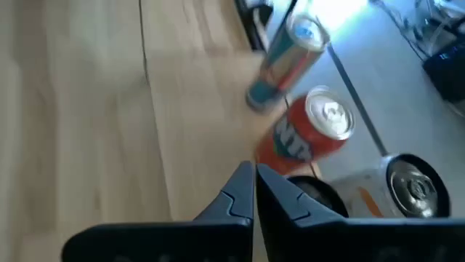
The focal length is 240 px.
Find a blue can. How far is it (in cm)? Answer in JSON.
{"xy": [301, 41], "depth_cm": 23.8}
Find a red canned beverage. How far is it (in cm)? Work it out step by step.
Position in the image: (312, 130)
Edges: (282, 116), (326, 154)
Apparent size = √((326 − 282)² + (154 − 116)²) = 58 px
True size ≈ 5.6 cm
Distance = focal length × true size / apparent size = 240 × 5.6 / 58 = 23.2 cm
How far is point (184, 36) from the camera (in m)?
0.43
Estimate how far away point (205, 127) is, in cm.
31.5
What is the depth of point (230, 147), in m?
0.31
